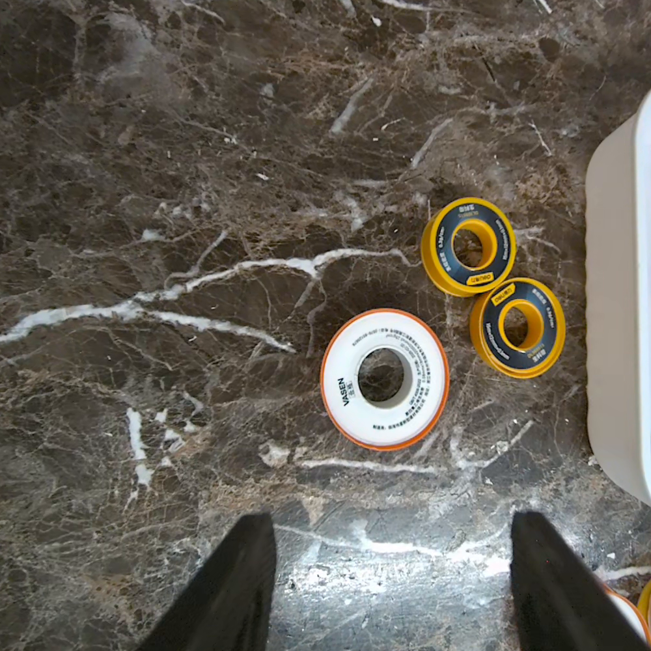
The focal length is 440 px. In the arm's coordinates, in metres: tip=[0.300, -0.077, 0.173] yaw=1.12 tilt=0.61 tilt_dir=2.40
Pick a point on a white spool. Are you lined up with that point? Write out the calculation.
White spool: at (392, 423)
Where the gripper would land if lowered straight down: (339, 419)
Error right in the picture ≈ 0.029 m
Error up in the picture ≈ -0.004 m
Picture right, in the arm's axes = (cos(yaw), sin(yaw)) = (cos(1.12), sin(1.12)) = (0.436, 0.900)
Picture up, in the arm's axes = (-sin(yaw), cos(yaw)) = (-0.900, 0.436)
Move = error right · picture right + error up · picture up = 0.029 · (0.436, 0.900) + (-0.004) · (-0.900, 0.436) = (0.016, 0.024) m
New position = tip + move = (0.300, -0.077) + (0.016, 0.024) = (0.316, -0.053) m
Length of the move = √(0.016² + 0.024²) = 0.029 m
Lined up (within 0.02 m)? 0.029 ≥ 0.02, so no
